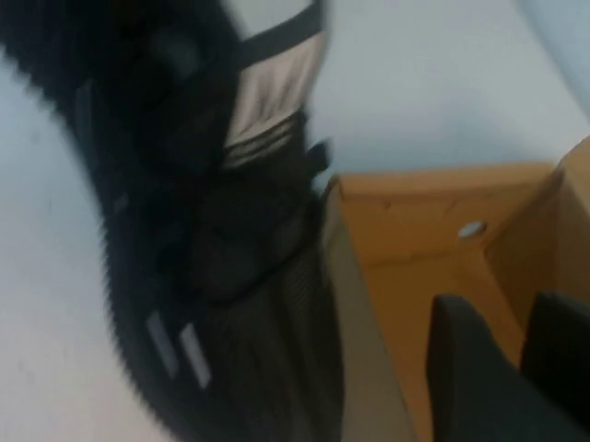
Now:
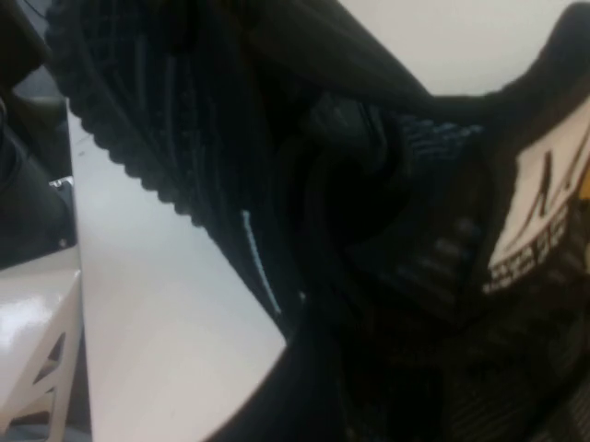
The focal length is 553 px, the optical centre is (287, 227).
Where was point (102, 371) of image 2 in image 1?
out of view
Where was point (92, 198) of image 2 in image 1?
out of view
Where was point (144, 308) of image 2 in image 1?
out of view
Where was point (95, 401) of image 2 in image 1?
out of view
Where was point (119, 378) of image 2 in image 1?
out of view
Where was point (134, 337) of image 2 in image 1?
out of view
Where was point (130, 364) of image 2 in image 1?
out of view
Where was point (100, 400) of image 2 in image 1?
out of view
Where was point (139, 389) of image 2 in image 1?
out of view
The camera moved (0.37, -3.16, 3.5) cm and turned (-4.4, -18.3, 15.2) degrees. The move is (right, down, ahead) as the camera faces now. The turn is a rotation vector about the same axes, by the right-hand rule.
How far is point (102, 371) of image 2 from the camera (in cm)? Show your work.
Match in image 1: out of view, so can't triangulate
Estimated depth ≈ 45.9 cm
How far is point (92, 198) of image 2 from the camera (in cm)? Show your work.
Match in image 1: out of view, so can't triangulate
Estimated depth ≈ 54.8 cm
